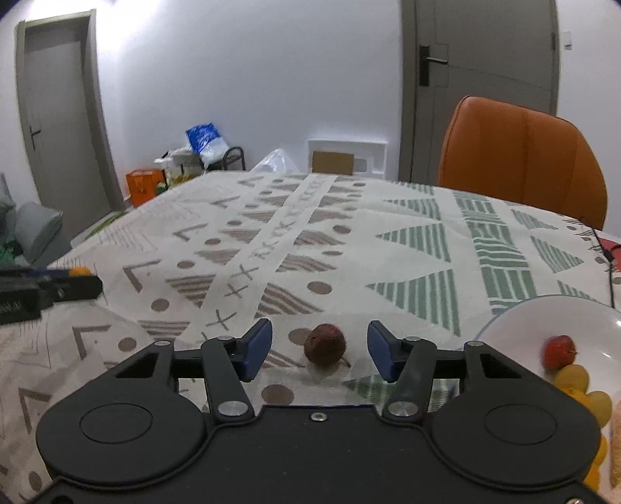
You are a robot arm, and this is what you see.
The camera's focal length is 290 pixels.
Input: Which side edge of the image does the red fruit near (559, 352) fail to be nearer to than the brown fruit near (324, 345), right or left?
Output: left
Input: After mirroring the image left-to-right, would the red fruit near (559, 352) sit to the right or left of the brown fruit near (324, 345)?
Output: left
